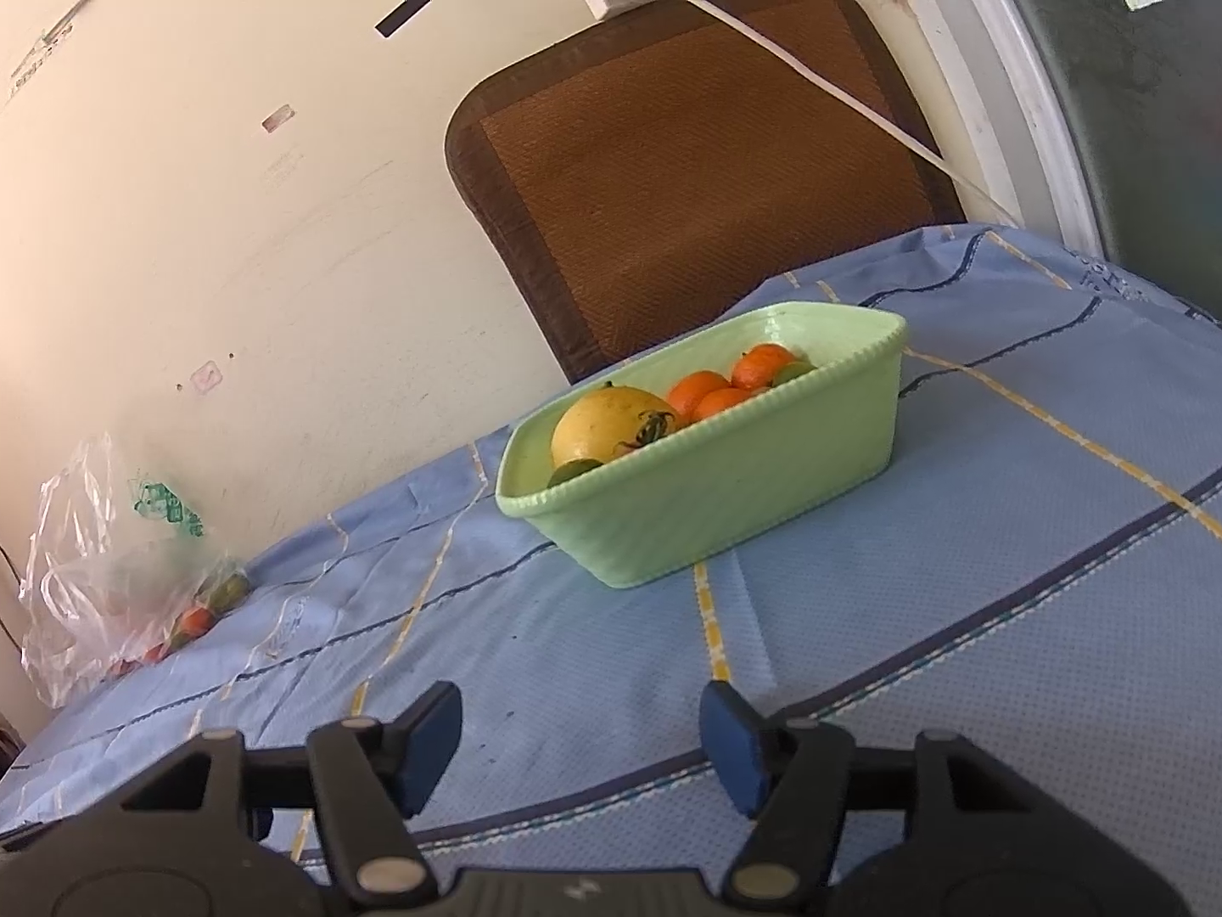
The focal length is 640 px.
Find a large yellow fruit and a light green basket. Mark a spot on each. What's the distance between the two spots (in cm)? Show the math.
Large yellow fruit: at (608, 423), depth ≈ 26.3 cm
Light green basket: at (763, 461), depth ≈ 21.5 cm
Offset in the image plane ≈ 5.7 cm
Depth offset = 26.3 − 21.5 = 4.8 cm
Straight-line distance = √(offset in the image plane² + depth offset²) = √(5.7² + 4.8²) = 7.5 cm
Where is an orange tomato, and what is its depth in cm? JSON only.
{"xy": [759, 366], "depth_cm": 31.6}
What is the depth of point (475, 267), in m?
0.50
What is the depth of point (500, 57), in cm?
40.9
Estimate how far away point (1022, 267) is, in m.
0.33
